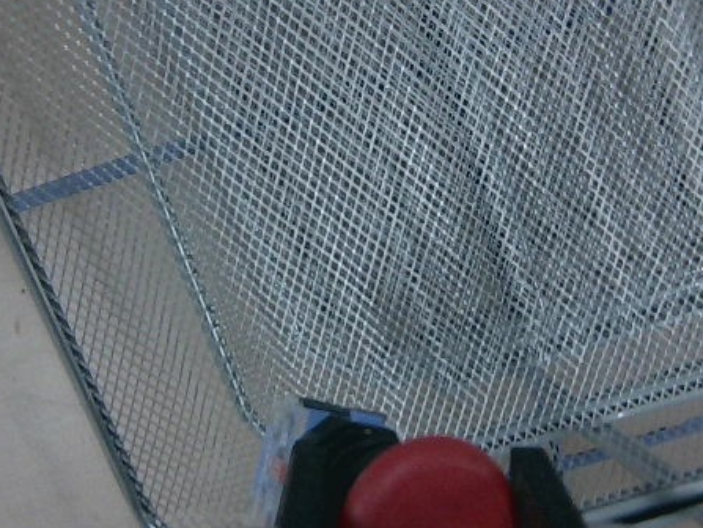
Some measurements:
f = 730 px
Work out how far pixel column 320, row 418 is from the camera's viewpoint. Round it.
The z-distance from the camera to pixel column 320, row 418 is 20 cm.
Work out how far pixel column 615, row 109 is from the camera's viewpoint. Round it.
The z-distance from the camera to pixel column 615, row 109 is 31 cm.
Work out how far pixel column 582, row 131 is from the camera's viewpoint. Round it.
The z-distance from the camera to pixel column 582, row 131 is 31 cm.
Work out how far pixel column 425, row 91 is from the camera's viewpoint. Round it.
The z-distance from the camera to pixel column 425, row 91 is 31 cm.
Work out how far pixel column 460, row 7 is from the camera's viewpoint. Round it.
The z-distance from the camera to pixel column 460, row 7 is 30 cm.
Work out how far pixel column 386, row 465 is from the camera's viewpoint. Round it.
The z-distance from the camera to pixel column 386, row 465 is 14 cm.
